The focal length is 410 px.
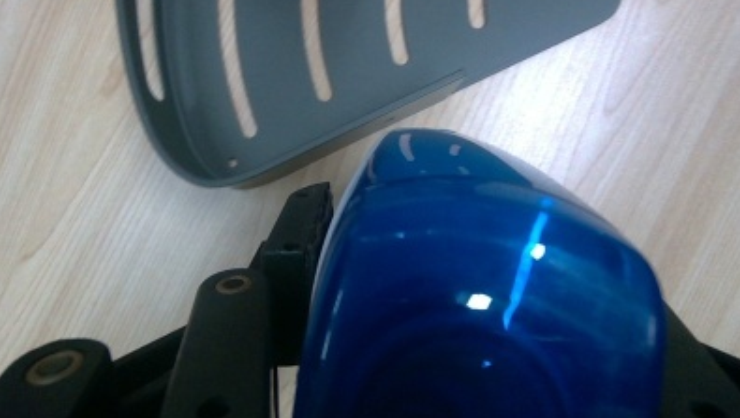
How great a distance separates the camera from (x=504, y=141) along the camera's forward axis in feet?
0.65

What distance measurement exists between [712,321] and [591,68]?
14.1 centimetres

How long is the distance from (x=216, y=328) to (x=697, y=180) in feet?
0.77

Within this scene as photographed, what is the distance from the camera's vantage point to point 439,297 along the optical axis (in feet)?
0.20

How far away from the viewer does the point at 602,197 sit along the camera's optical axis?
0.20 meters

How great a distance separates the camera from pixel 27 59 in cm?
19.4

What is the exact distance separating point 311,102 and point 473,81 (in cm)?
7.9

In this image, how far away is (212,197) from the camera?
198 mm

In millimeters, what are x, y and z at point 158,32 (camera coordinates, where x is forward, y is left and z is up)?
(187, 99, 83)

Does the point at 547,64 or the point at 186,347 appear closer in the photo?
the point at 186,347

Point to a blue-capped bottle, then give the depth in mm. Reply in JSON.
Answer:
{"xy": [480, 298], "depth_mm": 61}

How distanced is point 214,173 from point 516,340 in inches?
6.61

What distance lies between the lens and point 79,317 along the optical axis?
0.656ft

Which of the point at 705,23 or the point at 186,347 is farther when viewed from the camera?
the point at 705,23

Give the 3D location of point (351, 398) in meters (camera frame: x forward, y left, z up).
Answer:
(0.065, 0.003, -0.030)

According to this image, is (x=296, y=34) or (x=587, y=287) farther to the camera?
(x=296, y=34)

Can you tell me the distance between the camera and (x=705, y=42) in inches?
7.80

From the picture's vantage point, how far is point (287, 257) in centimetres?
8.6
